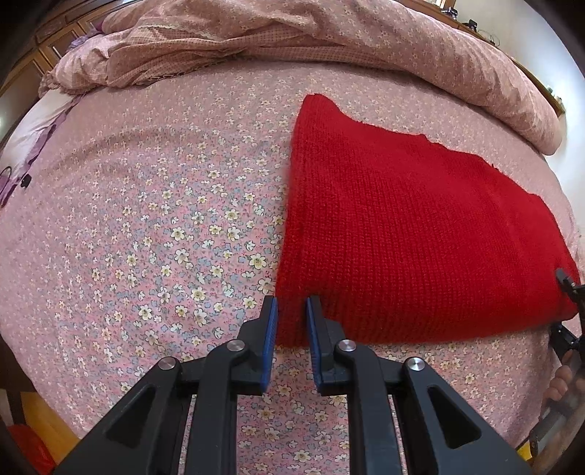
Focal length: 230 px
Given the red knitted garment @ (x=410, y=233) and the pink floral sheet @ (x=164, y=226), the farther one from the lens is the pink floral sheet.
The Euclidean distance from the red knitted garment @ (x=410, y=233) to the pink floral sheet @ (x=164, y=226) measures 192 millimetres.
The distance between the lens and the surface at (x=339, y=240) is 133 millimetres.
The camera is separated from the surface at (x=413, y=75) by 312 millimetres.
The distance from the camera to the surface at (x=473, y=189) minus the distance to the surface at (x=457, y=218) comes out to 27 millimetres.
